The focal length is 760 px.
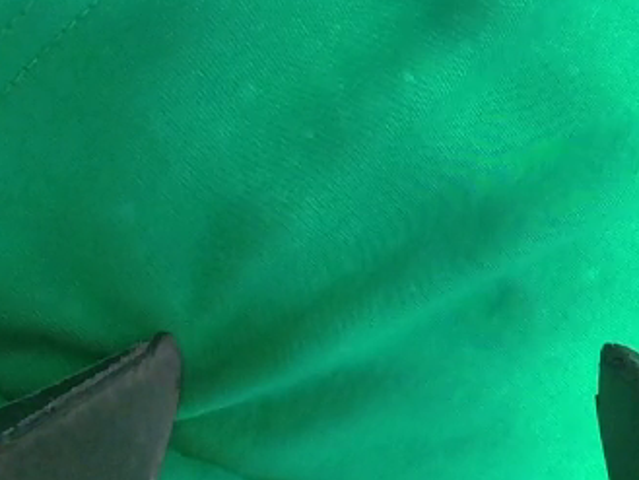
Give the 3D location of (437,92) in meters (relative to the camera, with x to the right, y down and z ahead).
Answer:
(0.023, -0.029, 0.148)

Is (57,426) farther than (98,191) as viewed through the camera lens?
No

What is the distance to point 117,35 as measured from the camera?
13.3 cm

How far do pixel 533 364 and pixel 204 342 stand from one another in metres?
0.08

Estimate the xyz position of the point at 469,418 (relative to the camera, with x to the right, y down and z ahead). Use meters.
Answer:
(0.036, 0.043, 0.178)

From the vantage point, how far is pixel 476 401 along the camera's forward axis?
17.8 cm

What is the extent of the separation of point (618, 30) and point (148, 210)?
0.341ft

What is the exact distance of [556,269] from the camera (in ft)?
0.57

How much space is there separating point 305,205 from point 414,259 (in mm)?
27

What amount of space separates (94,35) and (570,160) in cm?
9.8

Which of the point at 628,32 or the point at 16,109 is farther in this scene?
the point at 628,32

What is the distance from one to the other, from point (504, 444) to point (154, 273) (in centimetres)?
9.7

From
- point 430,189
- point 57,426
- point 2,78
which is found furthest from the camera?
point 430,189

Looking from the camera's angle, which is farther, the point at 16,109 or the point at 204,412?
the point at 204,412

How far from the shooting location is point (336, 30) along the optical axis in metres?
0.14

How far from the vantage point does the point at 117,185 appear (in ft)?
0.45

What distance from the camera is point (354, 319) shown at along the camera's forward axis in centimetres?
15.5

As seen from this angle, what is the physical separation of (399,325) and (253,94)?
0.06 meters

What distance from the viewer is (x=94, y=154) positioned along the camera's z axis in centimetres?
13.6

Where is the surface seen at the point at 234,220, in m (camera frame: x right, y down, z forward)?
(-0.015, -0.004, 0.144)

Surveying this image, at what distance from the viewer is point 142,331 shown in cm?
14.6

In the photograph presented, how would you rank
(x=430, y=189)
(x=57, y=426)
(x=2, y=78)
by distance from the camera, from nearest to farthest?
(x=57, y=426) < (x=2, y=78) < (x=430, y=189)

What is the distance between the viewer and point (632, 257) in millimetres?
180
